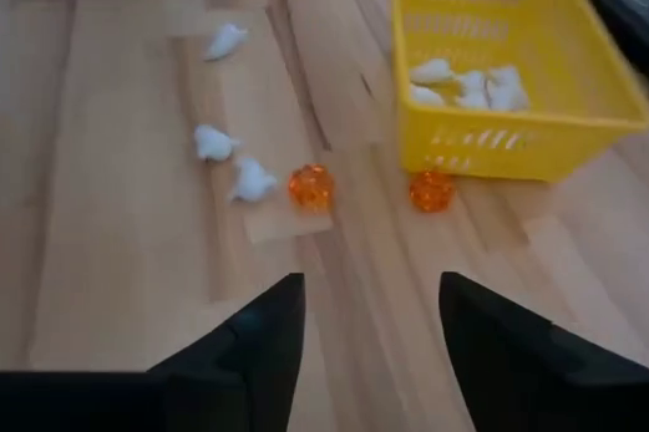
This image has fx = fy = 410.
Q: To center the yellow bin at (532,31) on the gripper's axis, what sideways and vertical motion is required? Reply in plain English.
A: Getting the TCP in line with the yellow bin takes 5 inches right and 3 inches up.
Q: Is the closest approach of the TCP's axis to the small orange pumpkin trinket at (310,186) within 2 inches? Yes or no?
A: Yes.
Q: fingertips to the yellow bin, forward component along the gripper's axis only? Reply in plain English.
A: Looking down the gripper's axis, the fingertips are behind the yellow bin by 8 inches.
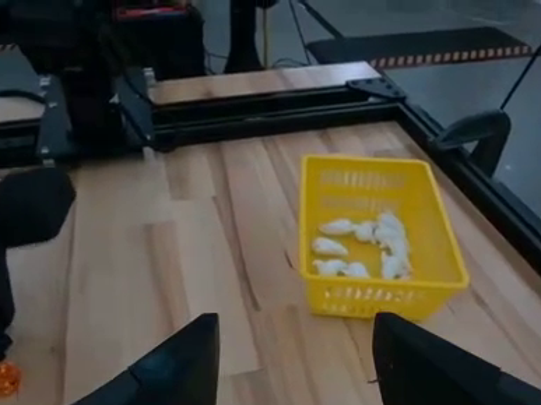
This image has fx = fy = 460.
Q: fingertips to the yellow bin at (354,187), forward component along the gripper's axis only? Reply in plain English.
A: Looking down the gripper's axis, the fingertips are behind the yellow bin by 13 inches.
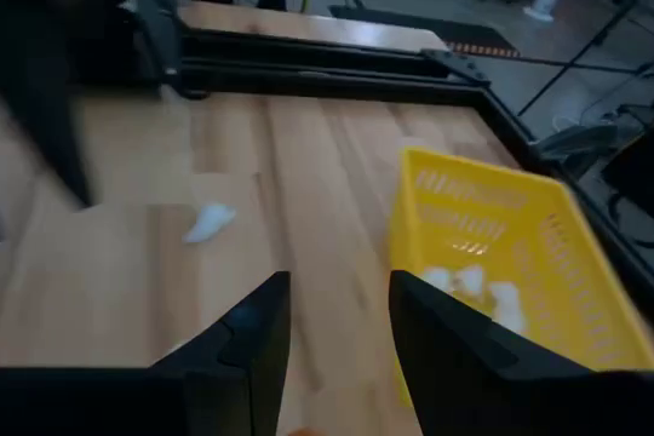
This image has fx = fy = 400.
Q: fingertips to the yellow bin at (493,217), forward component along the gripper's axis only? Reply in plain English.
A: Looking down the gripper's axis, the fingertips are behind the yellow bin by 6 inches.
